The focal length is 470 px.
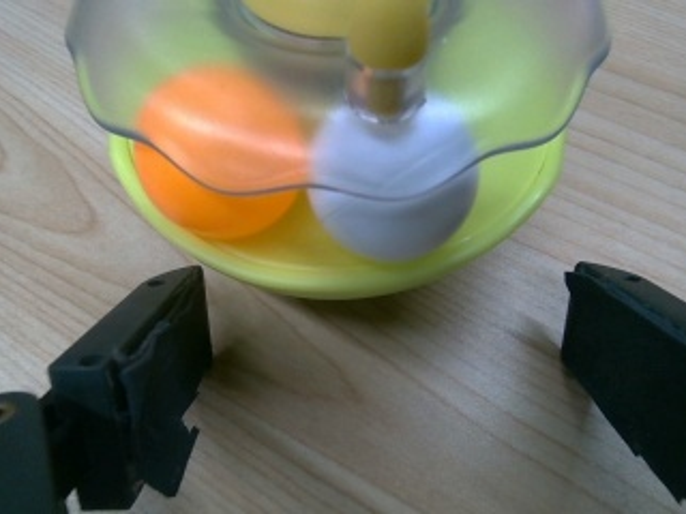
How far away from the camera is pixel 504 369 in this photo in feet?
0.333

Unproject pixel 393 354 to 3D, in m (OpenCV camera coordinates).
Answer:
(0.011, 0.022, 0.103)

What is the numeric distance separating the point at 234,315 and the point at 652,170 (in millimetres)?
119

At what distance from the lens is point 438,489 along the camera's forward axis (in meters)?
0.090

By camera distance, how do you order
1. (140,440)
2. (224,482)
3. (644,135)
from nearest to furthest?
(140,440) → (224,482) → (644,135)

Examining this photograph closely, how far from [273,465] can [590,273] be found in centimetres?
7.0

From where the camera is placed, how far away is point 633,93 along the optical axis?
143mm

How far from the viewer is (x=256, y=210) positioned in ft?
0.257

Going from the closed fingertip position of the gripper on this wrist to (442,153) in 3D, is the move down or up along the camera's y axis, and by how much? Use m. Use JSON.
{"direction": "up", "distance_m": 0.019}

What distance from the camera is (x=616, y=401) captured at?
73 mm

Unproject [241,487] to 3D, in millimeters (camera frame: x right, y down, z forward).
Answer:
(-20, 45, 91)

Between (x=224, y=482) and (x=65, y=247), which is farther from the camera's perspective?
(x=65, y=247)

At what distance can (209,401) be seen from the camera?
99 millimetres

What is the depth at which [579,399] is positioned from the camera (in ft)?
0.321

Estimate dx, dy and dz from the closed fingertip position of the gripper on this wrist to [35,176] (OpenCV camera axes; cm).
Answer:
(-9.4, -2.8, 1.6)

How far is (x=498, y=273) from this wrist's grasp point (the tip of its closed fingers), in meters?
0.028

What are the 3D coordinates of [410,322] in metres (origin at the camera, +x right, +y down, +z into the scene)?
(0.016, 0.015, 0.107)

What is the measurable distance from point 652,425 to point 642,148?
0.095 metres

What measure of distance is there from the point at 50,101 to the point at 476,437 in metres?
0.152

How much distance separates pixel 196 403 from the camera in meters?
0.099

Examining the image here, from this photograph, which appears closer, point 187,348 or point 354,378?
point 187,348

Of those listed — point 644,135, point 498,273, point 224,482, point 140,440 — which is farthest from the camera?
point 644,135

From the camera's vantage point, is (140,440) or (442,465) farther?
(442,465)

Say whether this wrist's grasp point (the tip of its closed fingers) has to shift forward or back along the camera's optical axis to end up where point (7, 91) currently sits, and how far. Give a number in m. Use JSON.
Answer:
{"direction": "forward", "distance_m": 0.032}

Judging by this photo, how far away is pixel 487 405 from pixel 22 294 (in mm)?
110

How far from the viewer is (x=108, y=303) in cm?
10.9

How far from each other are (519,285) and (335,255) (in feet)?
0.180
